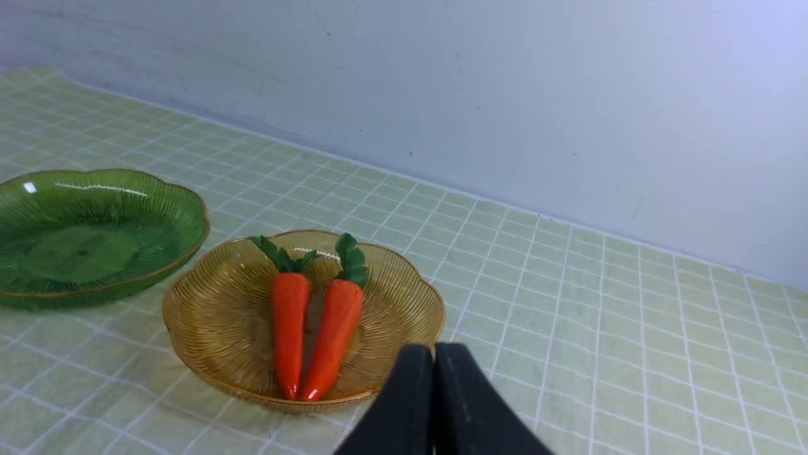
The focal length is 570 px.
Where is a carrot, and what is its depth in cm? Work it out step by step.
Position in the image: (343, 294)
Opposite edges: (323, 316), (357, 324)
Apparent size = √((357 - 323)² + (324 - 316)²) = 35 px
Physical size ≈ 3.3 cm
Distance from the camera = focal length × physical size / apparent size = 570 × 3.3 / 35 = 53.7 cm
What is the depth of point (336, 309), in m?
0.535
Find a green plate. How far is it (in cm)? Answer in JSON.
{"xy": [105, 228], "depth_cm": 64.5}
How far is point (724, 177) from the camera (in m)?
0.763
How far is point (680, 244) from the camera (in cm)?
83.2
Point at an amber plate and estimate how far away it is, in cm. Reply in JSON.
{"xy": [217, 310], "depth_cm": 54.5}
